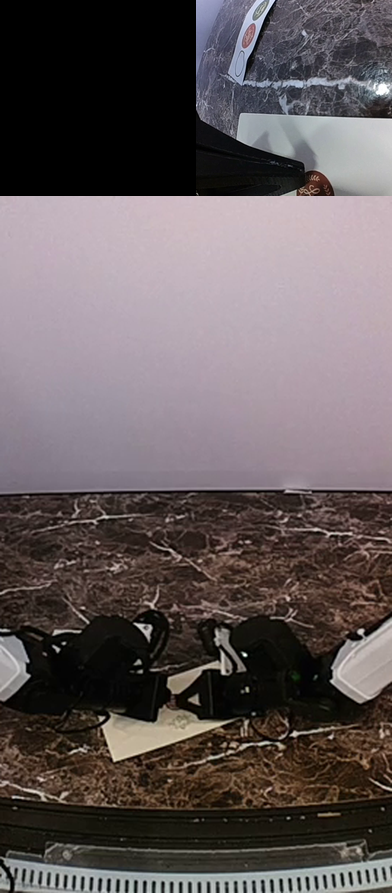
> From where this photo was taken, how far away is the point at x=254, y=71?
18.4 centimetres
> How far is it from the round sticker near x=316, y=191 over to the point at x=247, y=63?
15.7 centimetres
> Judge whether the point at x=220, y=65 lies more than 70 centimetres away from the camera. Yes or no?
No
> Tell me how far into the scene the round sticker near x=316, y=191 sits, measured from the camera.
9.4 centimetres
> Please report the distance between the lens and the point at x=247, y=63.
20.4 centimetres
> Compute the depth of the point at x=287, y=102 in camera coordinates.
13.3 centimetres
